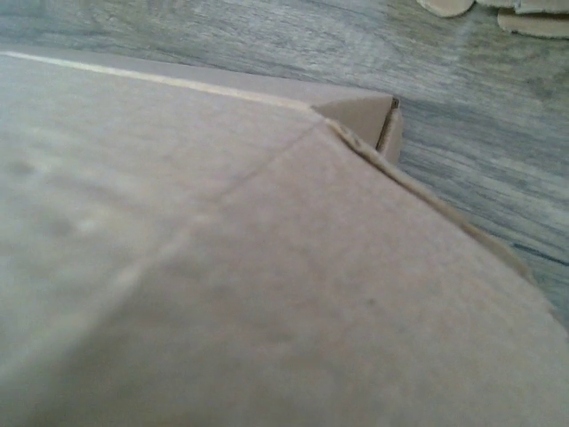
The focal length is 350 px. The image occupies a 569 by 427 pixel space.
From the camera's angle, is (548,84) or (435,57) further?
(435,57)

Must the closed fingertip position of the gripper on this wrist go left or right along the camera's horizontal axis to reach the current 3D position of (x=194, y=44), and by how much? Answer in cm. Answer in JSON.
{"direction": "left", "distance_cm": 6.2}

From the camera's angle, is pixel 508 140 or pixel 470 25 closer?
pixel 508 140

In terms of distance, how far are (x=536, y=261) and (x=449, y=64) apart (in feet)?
0.352

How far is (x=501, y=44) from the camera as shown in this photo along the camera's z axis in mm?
176

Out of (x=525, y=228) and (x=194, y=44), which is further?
(x=194, y=44)

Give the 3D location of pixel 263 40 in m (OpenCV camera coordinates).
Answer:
(-0.012, -0.110, 0.220)

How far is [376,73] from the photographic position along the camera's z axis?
191mm

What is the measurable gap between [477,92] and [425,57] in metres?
0.034

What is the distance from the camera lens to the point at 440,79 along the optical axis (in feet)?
0.590

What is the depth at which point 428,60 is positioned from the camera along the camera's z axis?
0.185m

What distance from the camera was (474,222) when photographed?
15.6 centimetres

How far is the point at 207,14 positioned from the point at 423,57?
0.151 metres

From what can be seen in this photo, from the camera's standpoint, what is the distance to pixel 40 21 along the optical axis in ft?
0.963

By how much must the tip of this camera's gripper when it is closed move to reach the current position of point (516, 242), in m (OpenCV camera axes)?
(0.100, -0.022, 0.053)

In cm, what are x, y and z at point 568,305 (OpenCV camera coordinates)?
(11.4, 3.7, 13.7)

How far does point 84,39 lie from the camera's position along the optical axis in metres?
0.270

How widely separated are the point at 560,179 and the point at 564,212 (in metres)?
0.015

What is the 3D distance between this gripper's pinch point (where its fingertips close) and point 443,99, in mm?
147

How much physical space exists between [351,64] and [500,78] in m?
0.076

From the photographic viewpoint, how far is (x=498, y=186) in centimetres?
15.7

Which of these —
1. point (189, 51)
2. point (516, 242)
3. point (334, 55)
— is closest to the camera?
point (516, 242)

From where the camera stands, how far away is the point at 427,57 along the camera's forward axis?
18.6cm

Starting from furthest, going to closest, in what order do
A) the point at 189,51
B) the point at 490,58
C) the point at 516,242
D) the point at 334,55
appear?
the point at 189,51 > the point at 334,55 > the point at 490,58 > the point at 516,242

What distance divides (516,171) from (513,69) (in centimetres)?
5.5

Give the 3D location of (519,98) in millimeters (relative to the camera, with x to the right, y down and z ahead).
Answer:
(115, -56, 166)
